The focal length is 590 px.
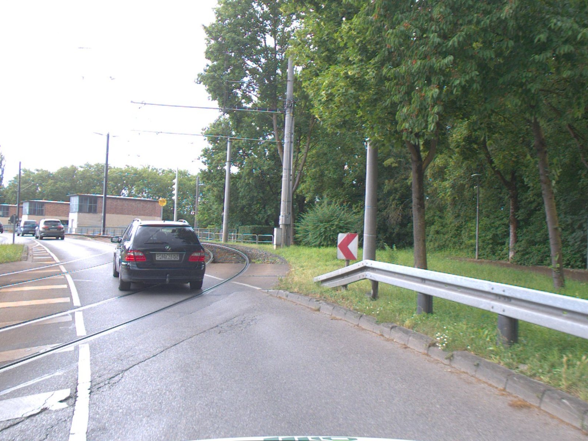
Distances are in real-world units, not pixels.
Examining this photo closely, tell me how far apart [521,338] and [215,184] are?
45.8 metres

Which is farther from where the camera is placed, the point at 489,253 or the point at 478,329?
the point at 489,253

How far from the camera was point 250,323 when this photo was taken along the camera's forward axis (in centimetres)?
892

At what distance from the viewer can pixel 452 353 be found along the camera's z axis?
634cm

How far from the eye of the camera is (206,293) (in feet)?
41.0

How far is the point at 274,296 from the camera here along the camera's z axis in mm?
11747

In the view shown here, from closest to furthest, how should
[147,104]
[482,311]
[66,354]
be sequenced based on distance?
[66,354] < [482,311] < [147,104]

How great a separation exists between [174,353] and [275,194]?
4732cm

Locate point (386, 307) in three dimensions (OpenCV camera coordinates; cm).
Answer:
(136, 122, 878)

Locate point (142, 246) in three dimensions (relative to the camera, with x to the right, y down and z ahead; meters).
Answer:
(-2.95, 0.49, 11.47)

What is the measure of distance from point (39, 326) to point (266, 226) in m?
42.2

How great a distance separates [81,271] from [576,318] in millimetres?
14384

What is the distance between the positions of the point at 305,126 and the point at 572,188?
53.5 ft

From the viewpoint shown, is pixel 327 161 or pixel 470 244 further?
pixel 327 161

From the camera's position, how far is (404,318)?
26.1 feet

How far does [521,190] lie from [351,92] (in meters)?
22.7

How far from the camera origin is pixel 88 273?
630 inches

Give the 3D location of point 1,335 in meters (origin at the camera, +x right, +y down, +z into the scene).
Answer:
(-3.85, 1.44, 7.71)

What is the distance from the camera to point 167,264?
37.9 feet

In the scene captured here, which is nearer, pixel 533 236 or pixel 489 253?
pixel 533 236

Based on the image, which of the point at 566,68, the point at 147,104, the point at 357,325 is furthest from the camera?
the point at 147,104

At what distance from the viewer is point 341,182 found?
42952 millimetres

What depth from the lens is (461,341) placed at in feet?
21.4
